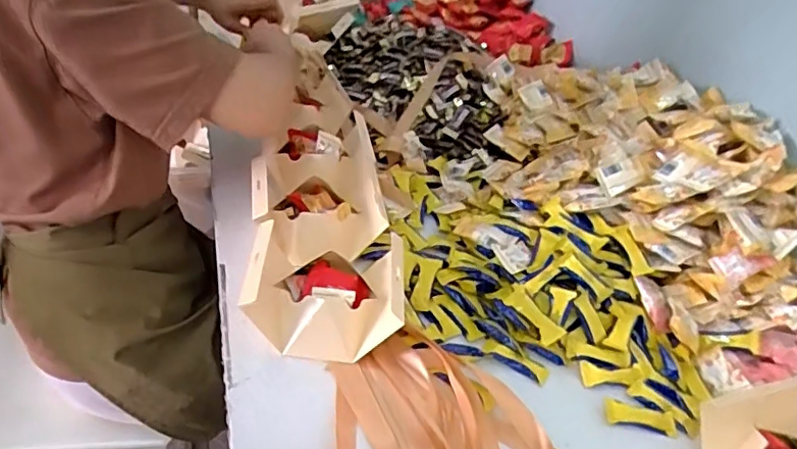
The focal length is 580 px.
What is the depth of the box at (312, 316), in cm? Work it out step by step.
Edge pixels: (238, 298), (404, 298)
Actual size ~ 17.0 cm
Size in the image = 404 - 238 = 166 px
Depth = focal length * actual size / size in the image = 580 * 17.0 / 166 = 59.4 cm
